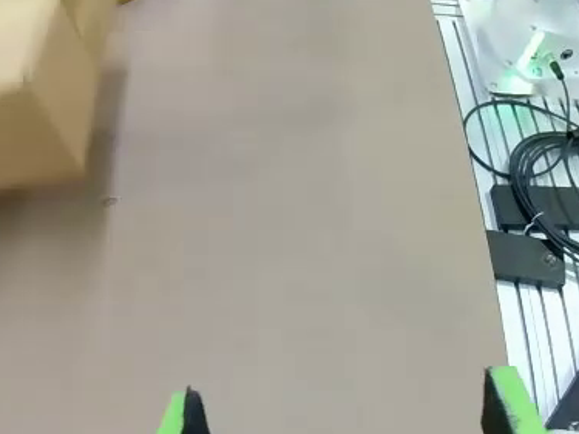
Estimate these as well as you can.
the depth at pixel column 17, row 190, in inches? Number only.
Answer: 20.2
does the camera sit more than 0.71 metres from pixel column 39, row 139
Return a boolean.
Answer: false
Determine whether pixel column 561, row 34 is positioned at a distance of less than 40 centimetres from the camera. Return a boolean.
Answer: false
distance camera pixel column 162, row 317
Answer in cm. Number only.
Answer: 45.3
